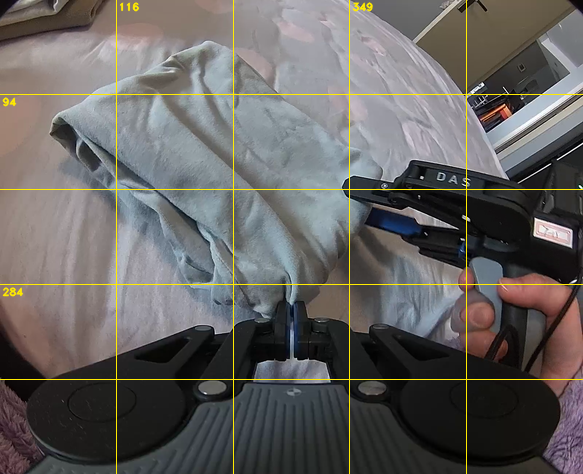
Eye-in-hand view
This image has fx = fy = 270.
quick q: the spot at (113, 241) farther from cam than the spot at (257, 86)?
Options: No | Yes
No
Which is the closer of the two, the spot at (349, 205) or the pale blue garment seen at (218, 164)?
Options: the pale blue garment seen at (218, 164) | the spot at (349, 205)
the pale blue garment seen at (218, 164)
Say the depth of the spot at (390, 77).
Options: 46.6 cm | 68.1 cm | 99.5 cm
46.6 cm
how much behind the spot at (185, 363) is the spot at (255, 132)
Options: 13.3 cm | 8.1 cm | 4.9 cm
13.3 cm
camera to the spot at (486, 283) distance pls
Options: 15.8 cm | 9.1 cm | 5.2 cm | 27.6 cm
15.8 cm
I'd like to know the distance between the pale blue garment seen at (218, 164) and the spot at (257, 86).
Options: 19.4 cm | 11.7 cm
11.7 cm
